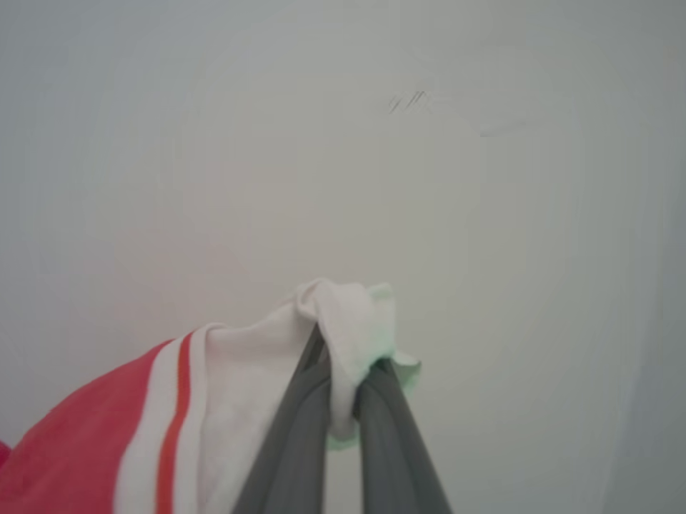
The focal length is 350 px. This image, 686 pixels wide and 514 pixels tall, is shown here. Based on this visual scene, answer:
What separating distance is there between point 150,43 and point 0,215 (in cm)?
23.2

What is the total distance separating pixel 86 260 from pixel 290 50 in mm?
288

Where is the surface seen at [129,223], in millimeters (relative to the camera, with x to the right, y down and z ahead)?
(-212, -34, 350)

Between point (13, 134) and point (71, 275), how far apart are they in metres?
0.158

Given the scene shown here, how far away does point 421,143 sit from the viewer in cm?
32.6

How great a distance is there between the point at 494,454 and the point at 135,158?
1.488ft

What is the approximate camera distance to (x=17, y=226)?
13.72 inches

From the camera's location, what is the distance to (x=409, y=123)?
0.326 meters

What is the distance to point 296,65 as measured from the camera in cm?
33.4

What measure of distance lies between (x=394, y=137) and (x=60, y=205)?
338mm

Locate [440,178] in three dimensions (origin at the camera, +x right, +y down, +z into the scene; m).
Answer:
(0.090, -0.072, 0.326)

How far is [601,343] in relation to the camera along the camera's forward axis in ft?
1.060

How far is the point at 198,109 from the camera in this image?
13.51 inches

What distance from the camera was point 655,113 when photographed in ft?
0.996

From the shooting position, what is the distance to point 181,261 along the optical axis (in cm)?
35.0

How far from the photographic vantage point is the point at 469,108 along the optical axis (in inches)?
12.60

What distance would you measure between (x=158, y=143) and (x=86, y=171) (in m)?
0.080

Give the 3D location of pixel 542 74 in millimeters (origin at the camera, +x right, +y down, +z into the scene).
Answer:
(177, -163, 311)
